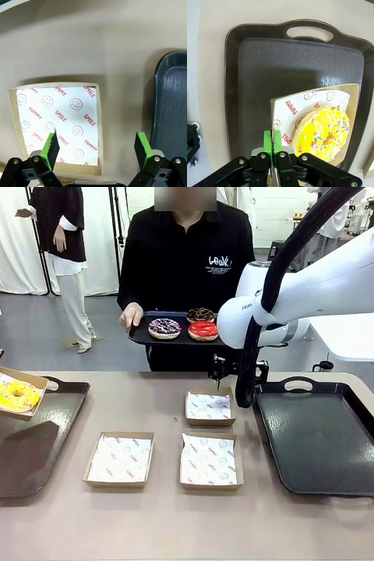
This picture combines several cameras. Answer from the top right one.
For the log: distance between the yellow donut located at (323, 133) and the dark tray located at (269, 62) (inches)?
Looks like 5.9 inches.
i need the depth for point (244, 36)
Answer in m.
Its depth is about 0.228 metres.
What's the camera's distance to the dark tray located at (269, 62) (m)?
The camera is 0.247 metres from the dark tray located at (269, 62).
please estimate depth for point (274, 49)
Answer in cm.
Estimated at 24.2 centimetres.
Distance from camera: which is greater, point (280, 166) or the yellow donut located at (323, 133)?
That's the yellow donut located at (323, 133).
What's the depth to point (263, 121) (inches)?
The depth is 10.7 inches.
